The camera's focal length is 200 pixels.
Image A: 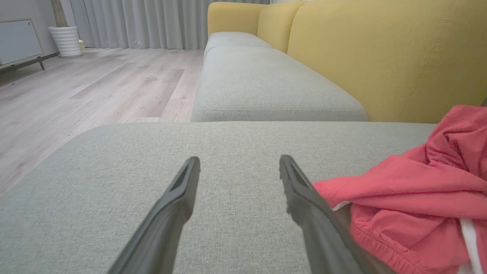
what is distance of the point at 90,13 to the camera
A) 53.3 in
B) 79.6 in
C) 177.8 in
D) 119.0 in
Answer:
D)
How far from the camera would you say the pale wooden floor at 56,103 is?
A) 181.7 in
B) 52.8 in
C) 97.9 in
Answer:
B)
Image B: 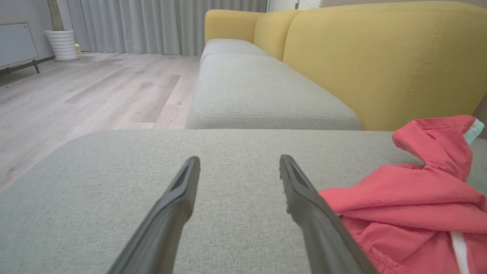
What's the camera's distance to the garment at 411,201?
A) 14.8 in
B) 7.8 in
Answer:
B)
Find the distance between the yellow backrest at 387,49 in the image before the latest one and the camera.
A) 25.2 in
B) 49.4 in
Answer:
A)
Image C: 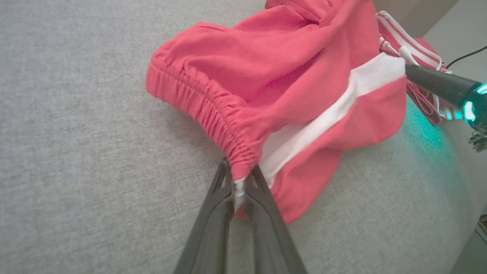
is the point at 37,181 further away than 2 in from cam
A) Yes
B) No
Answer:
A)
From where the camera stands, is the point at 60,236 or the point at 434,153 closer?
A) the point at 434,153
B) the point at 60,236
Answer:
B)
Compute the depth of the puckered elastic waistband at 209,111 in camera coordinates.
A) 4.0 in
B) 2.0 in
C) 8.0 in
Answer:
A)
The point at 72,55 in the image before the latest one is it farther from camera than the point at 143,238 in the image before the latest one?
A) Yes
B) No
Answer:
A)
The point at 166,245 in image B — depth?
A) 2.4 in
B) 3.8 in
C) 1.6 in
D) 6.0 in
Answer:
A)
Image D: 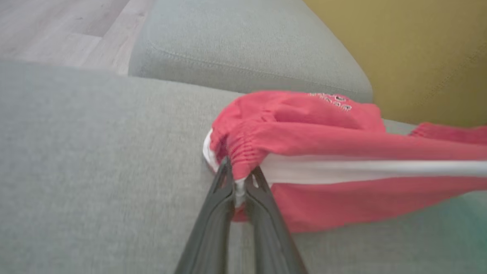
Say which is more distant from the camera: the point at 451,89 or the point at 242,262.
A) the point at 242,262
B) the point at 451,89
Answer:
B)
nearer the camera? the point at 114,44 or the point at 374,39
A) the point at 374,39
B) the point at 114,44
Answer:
A)
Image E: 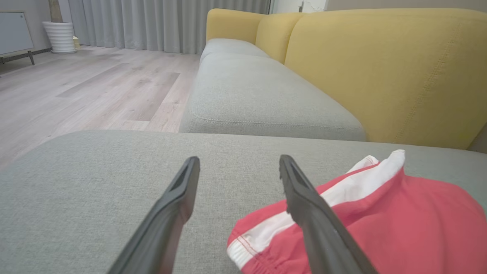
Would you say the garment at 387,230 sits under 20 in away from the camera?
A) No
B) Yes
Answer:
B)
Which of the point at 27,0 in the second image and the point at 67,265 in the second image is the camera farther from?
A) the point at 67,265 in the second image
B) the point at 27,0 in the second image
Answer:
B)
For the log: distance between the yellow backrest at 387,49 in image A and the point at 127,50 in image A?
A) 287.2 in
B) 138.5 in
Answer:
B)
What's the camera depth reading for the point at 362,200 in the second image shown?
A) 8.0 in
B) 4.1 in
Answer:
A)
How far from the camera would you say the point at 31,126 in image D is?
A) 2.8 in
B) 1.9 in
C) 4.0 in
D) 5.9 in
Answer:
D)
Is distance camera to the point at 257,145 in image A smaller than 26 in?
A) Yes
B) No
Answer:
A)
